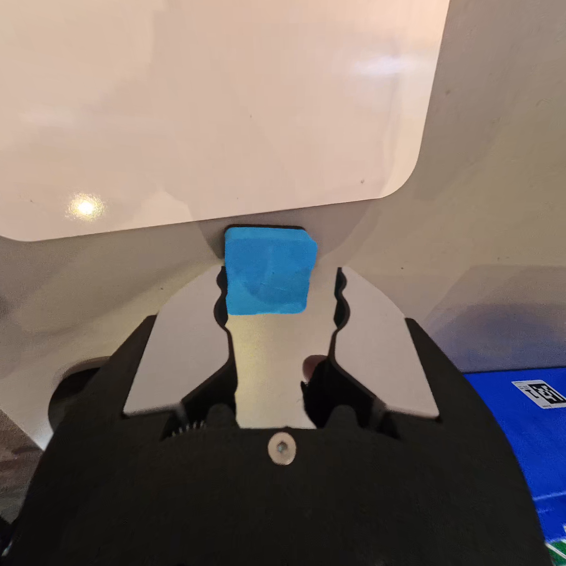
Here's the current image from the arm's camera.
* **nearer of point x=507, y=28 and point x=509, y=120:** Point x=507, y=28
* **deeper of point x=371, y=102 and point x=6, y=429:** Point x=6, y=429
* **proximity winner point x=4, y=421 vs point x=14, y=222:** Point x=14, y=222
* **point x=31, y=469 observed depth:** 150 cm
